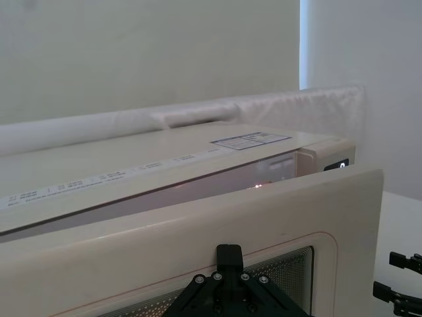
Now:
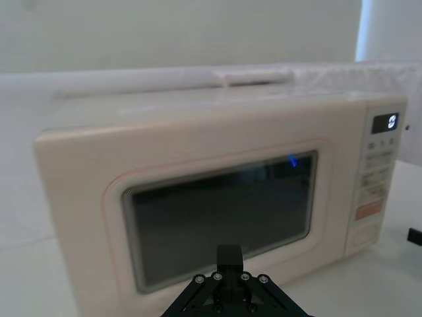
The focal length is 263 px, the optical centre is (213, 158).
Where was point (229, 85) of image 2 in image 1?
[170, 127]
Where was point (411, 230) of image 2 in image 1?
[375, 284]
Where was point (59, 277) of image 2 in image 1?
out of view
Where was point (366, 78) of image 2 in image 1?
[311, 106]
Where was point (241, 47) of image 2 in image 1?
[183, 81]
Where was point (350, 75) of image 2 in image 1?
[296, 104]
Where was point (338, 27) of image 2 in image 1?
[280, 56]
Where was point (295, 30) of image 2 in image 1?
[238, 61]
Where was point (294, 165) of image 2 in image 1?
hidden
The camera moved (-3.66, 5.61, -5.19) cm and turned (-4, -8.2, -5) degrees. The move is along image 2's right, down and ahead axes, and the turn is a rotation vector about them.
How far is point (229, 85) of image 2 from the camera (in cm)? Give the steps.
Same point in image 1: (170, 127)
Lens distortion: small
Corrected for the turn = (170, 127) rotated by (4, 8.2, 5) degrees = (211, 107)
Shift in y = 107 - 85 = 22 px
Pixels from centre = 107 - 158 = -51 px
Depth = (focal length * move down - pixels from centre * move ahead) / shift = (263 * 5.61 - (-51) * (-5.19)) / 22 = (1475.43 - 264.69) / 22 = 1210.74 / 22 = 55.0 cm
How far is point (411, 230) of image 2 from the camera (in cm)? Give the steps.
Same point in image 1: (375, 284)
Lens distortion: small
Corrected for the turn = (375, 284) rotated by (4, 8.2, 5) degrees = (413, 290)
Shift in y = 290 - 230 = 60 px
Pixels from centre = 290 - 158 = 132 px
Depth = (focal length * move down - pixels from centre * move ahead) / shift = (263 * 5.61 - 132 * (-5.19)) / 60 = (1475.43 - (-685.08)) / 60 = 2160.51 / 60 = 36.0 cm
